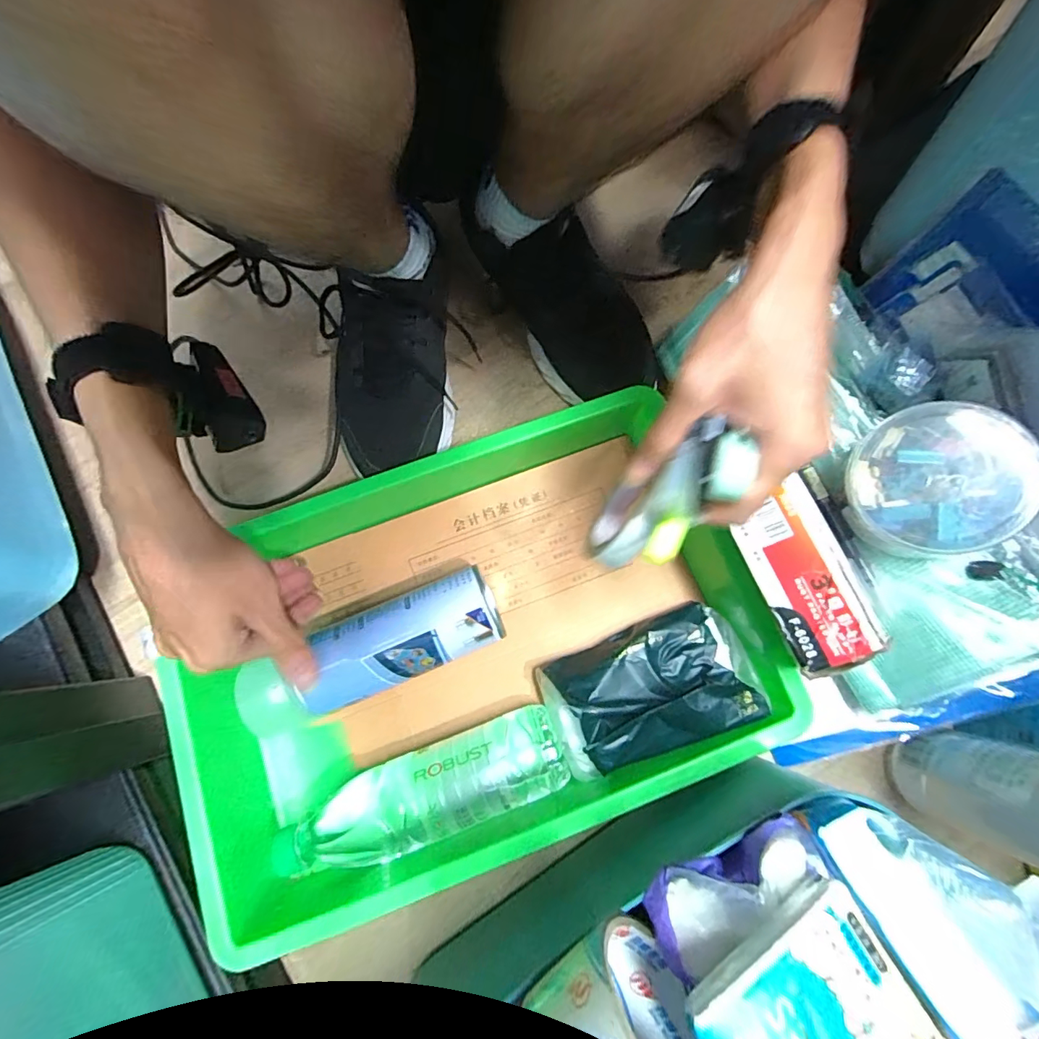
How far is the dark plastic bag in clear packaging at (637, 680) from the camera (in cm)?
37.7
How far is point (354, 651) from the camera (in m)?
0.353
